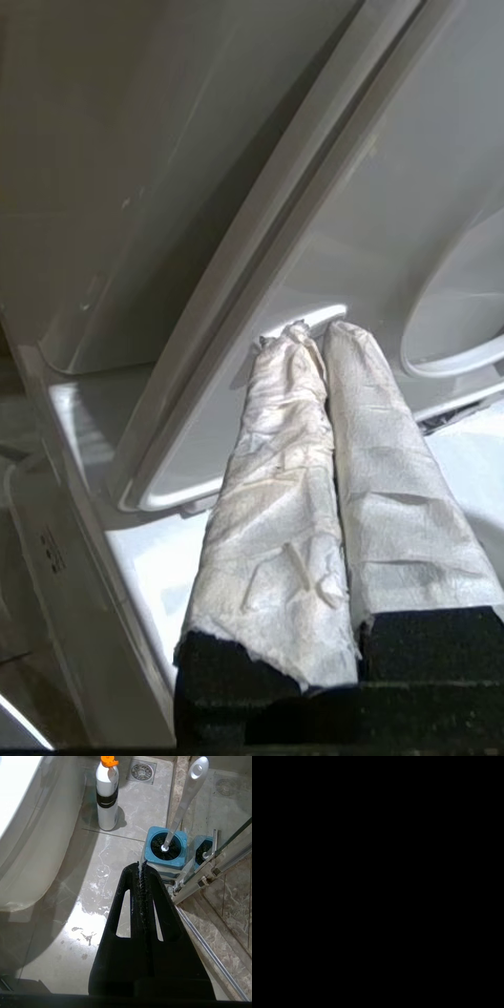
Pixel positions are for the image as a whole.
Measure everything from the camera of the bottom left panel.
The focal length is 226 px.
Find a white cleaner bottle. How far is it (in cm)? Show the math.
Pixel: (107, 794)
Edges: (96, 793), (118, 793)
Span in the image = 118 - 96 = 22 px
Actual span ≈ 5.9 cm
Depth = focal length * actual span / span in the image = 226 * 5.9 / 22 = 60.6 cm
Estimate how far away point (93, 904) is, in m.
0.69
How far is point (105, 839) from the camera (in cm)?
75.3
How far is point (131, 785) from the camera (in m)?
0.82
